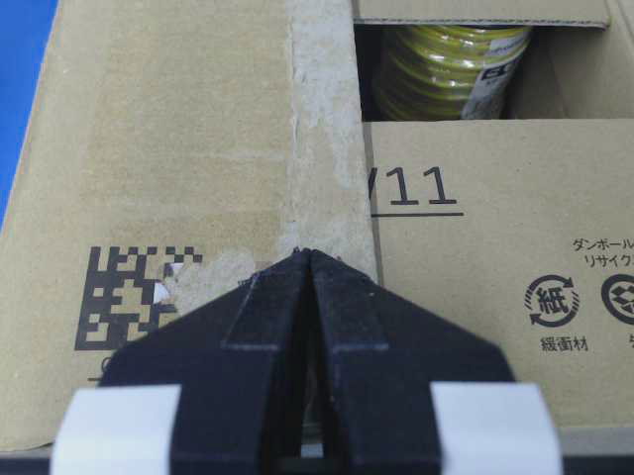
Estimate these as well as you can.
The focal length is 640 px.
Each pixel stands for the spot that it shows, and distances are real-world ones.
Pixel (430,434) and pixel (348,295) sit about 2 inches from each other.
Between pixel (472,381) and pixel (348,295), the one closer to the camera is pixel (472,381).
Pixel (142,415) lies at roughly 3 inches from the camera.
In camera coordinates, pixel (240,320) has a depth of 4 inches.
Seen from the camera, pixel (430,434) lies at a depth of 3 inches.
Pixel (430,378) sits 3 inches from the camera.
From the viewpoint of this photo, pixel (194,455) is 3 inches away.
